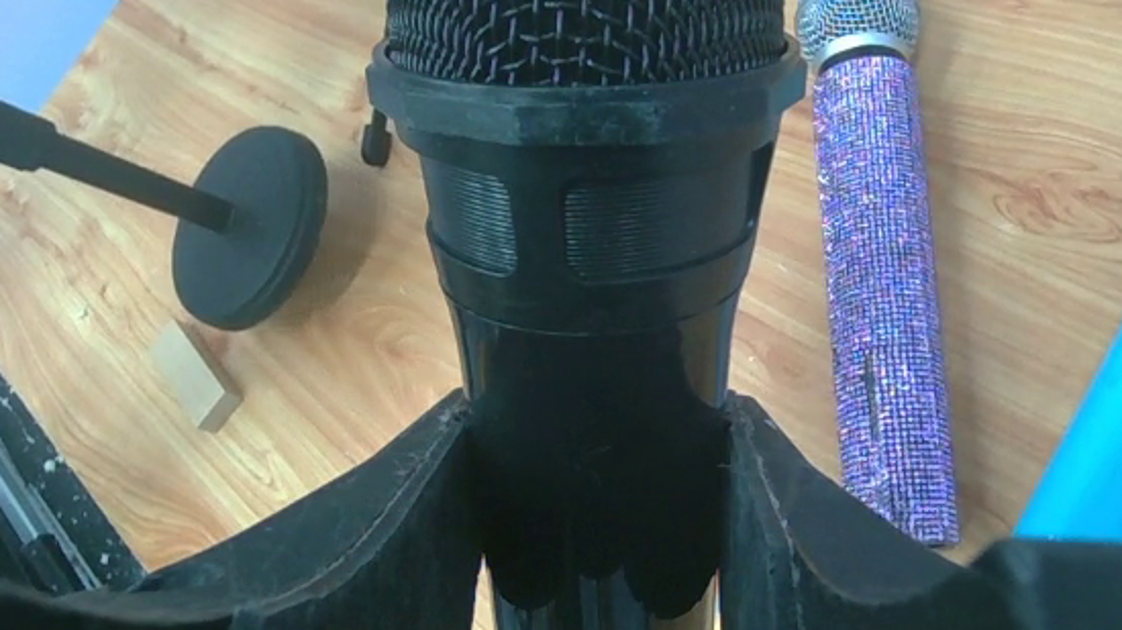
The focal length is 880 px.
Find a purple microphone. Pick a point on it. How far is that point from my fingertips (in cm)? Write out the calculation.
Where the fingertips would meet: pixel (590, 415), depth ≈ 14.9 cm
Purple microphone: pixel (859, 13), depth ≈ 34.0 cm
Ahead = object depth − fingertip depth = 34.0 − 14.9 = 19.1 cm
Right of the fingertips ≈ 9.7 cm
Down from the fingertips ≈ -13.3 cm
Total distance = √(ahead² + right² + down²) = √(19.1² + 9.7² + (-13.3)²) = 25.2 cm
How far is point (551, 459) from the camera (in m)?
0.11
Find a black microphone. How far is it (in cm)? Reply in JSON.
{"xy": [588, 64], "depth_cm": 8.8}
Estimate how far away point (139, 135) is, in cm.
61.1
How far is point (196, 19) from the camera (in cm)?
63.4
